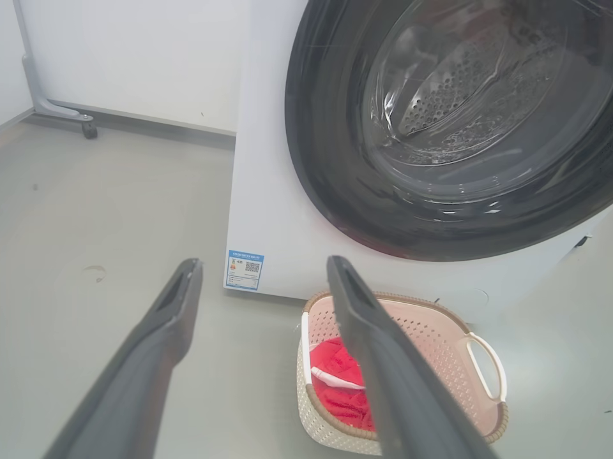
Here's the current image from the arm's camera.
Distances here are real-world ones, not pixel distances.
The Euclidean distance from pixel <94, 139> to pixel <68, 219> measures 464 mm.
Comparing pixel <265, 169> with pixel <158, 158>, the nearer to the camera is pixel <265, 169>.
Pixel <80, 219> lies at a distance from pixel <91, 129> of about 517 mm.
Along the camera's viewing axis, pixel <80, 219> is 744 mm out.
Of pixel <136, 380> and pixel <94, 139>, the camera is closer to pixel <136, 380>.
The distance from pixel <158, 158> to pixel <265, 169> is 762 mm.
